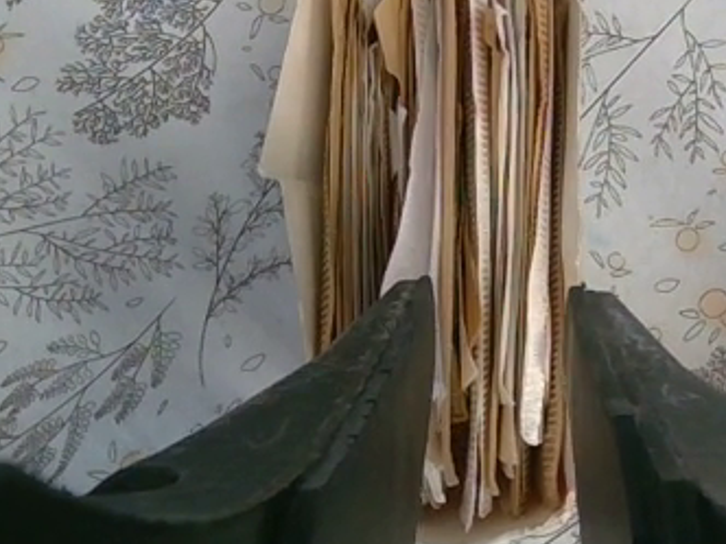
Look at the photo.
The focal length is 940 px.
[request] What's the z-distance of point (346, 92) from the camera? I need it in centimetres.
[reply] Depth: 20.3 cm.
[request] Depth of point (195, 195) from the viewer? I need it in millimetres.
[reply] 334 mm.
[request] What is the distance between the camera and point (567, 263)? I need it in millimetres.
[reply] Close to 200 mm.
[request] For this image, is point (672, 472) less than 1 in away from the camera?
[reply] No
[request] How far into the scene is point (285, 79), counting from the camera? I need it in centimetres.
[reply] That's 20.2 cm.
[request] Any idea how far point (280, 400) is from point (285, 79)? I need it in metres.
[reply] About 0.117 m.
